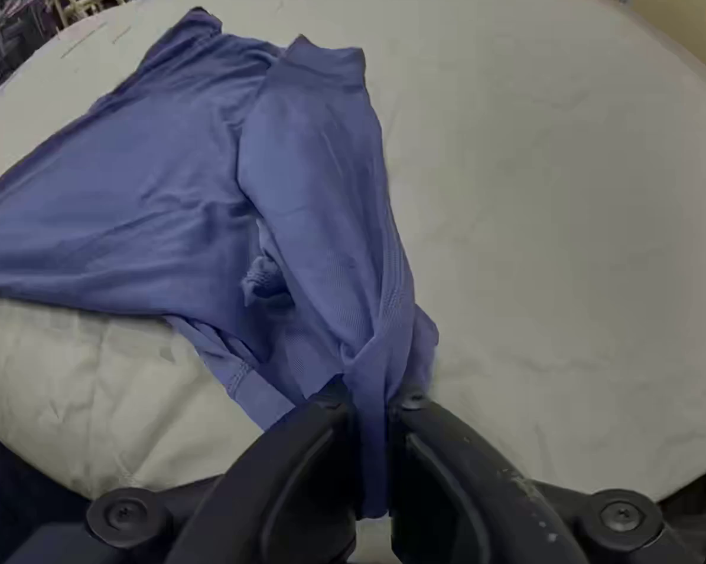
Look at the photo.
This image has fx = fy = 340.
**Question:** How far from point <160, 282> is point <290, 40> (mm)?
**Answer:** 348 mm.

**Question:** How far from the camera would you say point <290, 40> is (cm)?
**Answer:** 34.2 cm.

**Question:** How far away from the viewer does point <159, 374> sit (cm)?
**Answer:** 17.1 cm.

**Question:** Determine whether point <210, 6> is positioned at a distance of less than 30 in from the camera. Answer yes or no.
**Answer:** Yes.

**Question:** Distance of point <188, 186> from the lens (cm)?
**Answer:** 20.8 cm.

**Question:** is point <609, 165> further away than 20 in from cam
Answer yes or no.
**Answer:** No.

